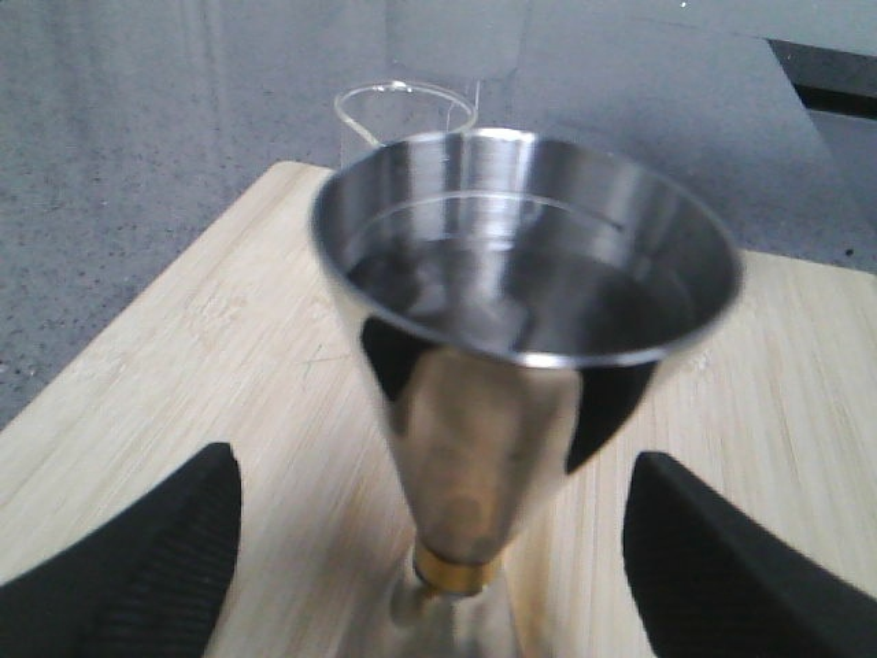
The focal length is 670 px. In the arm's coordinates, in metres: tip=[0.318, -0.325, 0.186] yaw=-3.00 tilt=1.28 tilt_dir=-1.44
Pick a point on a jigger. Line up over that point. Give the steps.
Jigger: at (521, 274)
Spot straight below the gripper: (435, 510)
Gap right in the image ≈ 0.015 m
Gap up in the image ≈ 0.032 m
Image right, in the arm's axes = (cos(yaw), sin(yaw)) = (cos(-3.00), sin(-3.00)) = (-0.990, -0.141)
Image up, in the arm's axes = (-sin(yaw), cos(yaw)) = (0.141, -0.990)
Move = gap right × image right + gap up × image up = 0.015 × (-0.990, -0.141) + 0.032 × (0.141, -0.990) = (-0.010, -0.034) m
Goal = tip + move = (0.318, -0.325) + (-0.010, -0.034) = (0.308, -0.359) m
Distance to move = √((-0.010)² + (-0.034)²) = 0.035 m
Lined up to begin with (within 0.02 m)? 0.035 ≥ 0.02, so no
